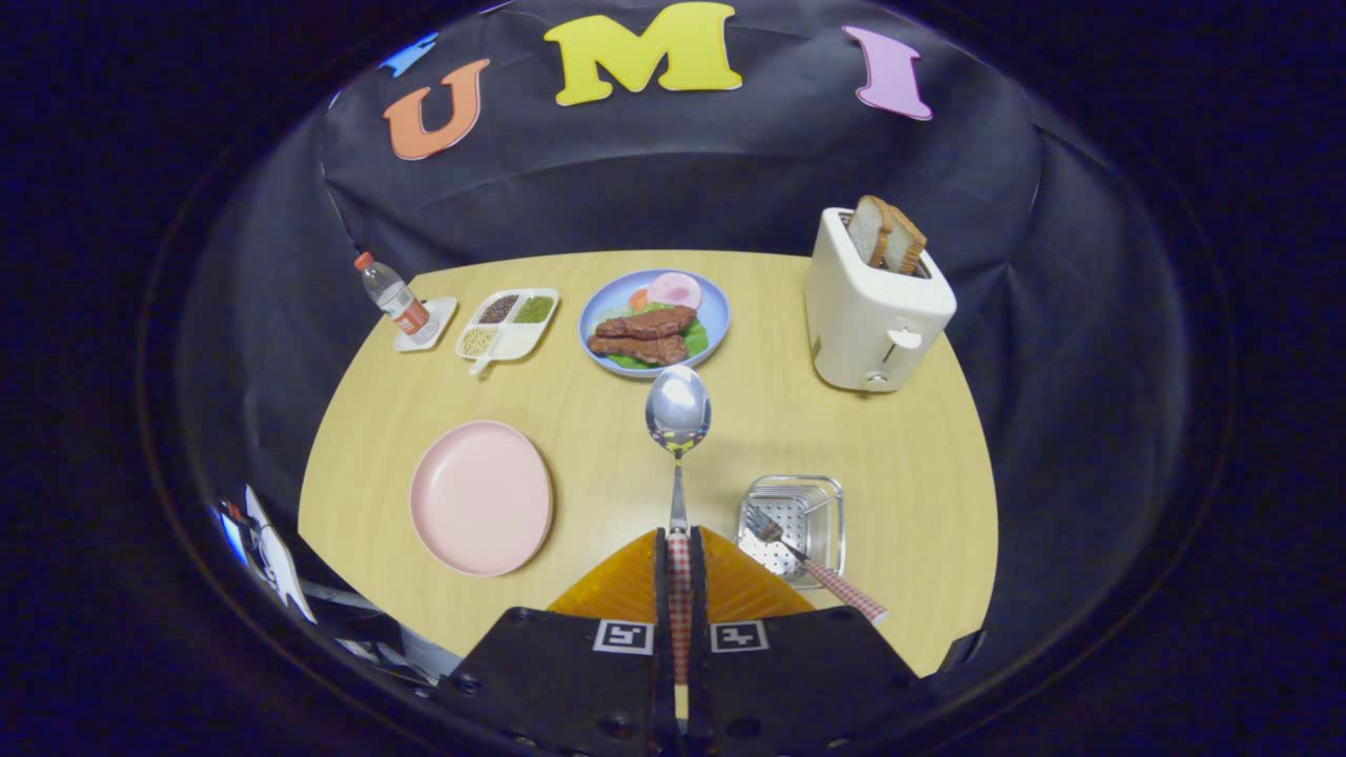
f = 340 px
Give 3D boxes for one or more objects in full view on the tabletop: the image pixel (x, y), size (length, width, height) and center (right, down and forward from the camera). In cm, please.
pink plate: [481, 495]; [21.7, 19.9, 2.6]; [-23.1, 16.0, 31.8] cm

